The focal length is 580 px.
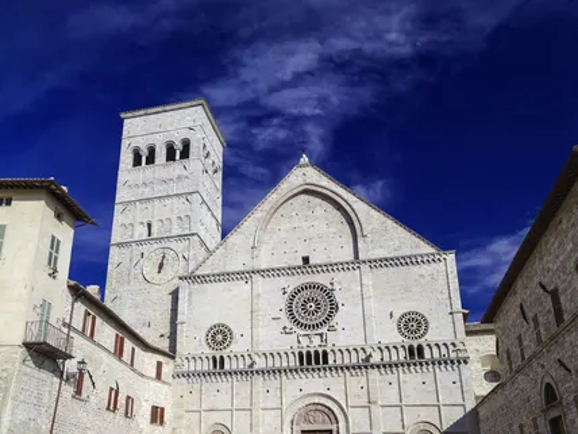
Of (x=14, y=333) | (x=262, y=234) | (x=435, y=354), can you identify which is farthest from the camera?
(x=262, y=234)

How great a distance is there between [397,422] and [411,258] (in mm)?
8317

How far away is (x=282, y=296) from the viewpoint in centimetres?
3173

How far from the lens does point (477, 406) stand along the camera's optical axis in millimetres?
27202

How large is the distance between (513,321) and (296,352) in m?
12.4

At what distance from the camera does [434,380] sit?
2826 cm

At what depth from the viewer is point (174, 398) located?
30118 millimetres

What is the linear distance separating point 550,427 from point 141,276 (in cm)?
2656

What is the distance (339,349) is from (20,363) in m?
16.6

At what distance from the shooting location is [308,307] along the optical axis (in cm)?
3113

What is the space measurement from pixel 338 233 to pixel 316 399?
30.4 ft

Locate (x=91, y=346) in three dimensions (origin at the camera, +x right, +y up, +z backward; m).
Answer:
(-7.78, -5.11, -22.30)

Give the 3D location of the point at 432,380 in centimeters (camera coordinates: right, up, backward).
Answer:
(682, -779, -2827)

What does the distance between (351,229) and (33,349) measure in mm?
19445

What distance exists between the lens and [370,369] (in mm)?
29051

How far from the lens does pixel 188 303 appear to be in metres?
32.8

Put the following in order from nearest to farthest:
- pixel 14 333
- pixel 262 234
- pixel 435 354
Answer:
1. pixel 14 333
2. pixel 435 354
3. pixel 262 234

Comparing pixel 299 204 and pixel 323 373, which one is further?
pixel 299 204

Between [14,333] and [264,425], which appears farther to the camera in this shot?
[264,425]

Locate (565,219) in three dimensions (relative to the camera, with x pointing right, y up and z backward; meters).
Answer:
(6.76, -0.07, -14.83)

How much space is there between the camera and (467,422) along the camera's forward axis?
27072 mm

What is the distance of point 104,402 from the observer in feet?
76.0
